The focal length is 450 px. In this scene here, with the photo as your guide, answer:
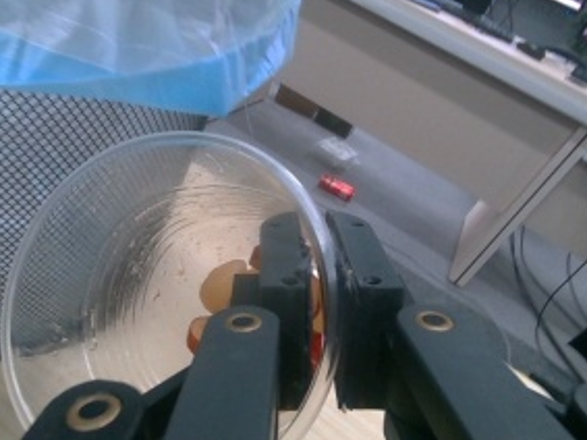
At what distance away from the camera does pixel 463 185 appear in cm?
145.2

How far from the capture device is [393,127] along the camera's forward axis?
146.6 cm

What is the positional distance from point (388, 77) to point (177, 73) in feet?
4.467

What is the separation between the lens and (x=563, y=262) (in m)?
2.065

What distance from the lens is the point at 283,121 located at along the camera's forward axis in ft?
6.695

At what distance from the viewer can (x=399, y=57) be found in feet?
4.473

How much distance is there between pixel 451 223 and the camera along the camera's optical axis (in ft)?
6.362

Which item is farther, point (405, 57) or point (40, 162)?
point (405, 57)

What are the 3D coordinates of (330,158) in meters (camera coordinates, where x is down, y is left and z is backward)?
(-0.264, -0.157, -1.957)

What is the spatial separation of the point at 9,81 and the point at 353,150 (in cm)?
201.3

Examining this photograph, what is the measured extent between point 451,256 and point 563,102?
693 millimetres

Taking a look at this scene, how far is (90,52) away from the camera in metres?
0.128

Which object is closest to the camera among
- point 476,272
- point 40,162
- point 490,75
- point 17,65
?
point 17,65

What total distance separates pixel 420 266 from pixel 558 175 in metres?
0.519

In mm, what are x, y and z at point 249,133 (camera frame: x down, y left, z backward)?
(-355, 182, -1850)

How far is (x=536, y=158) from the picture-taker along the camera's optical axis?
1.333 metres

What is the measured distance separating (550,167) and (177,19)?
140.9 centimetres

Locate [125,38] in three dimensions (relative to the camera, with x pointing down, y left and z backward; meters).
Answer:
(-0.054, 0.050, -0.130)

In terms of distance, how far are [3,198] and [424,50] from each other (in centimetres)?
134.0

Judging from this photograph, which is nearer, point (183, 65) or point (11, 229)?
point (183, 65)

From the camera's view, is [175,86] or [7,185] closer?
[175,86]

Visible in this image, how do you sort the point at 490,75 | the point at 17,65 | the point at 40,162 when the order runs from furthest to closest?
1. the point at 490,75
2. the point at 40,162
3. the point at 17,65

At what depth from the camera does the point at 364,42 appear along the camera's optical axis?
1.383 metres
